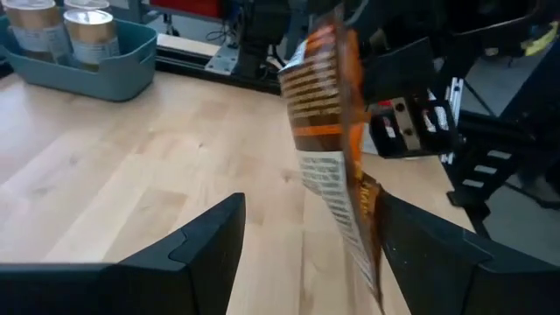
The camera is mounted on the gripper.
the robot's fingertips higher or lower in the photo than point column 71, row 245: higher
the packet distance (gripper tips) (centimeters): 4.9
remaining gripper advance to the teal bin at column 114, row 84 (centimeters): 33.5
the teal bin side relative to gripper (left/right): left
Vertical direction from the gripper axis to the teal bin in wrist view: up
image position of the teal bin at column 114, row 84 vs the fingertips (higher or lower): higher
